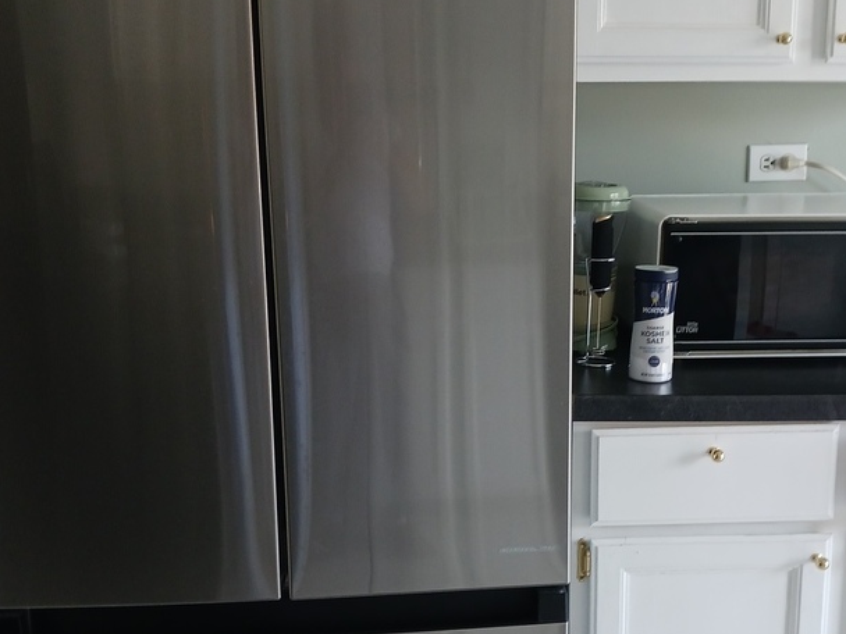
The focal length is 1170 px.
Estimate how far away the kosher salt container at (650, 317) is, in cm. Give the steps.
Endpoints: (656, 264), (649, 384)
True size ≈ 19.0 cm
Size in pixels = √((656 − 649)² + (384 − 264)²) = 120 px
Distance = focal length × true size ÷ size in pixels = 1170 × 19.0 ÷ 120 = 185.2 cm
